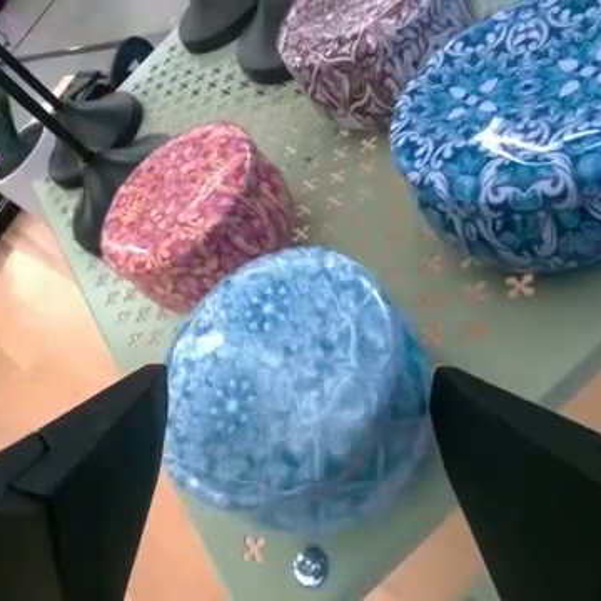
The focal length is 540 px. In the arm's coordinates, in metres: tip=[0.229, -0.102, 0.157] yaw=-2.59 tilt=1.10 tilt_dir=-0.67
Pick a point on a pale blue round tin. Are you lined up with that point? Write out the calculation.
Pale blue round tin: at (291, 334)
Going straight down, the gripper lands at: (307, 388)
Offset right in the picture ≈ -0.001 m
Offset up in the picture ≈ 0.011 m
Picture right, in the arm's axes = (cos(yaw), sin(yaw)) = (cos(-2.59), sin(-2.59)) = (-0.852, -0.524)
Picture up, in the arm's axes = (-sin(yaw), cos(yaw)) = (0.524, -0.852)
Move = offset right · picture right + offset up · picture up = -0.001 · (-0.852, -0.524) + 0.011 · (0.524, -0.852) = (0.007, -0.009) m
Goal = tip + move = (0.229, -0.102) + (0.007, -0.009) = (0.236, -0.111) m
Length of the move = √(0.007² + (-0.009)²) = 0.011 m
Lined up (within 0.02 m)? 0.011 < 0.02, so yes
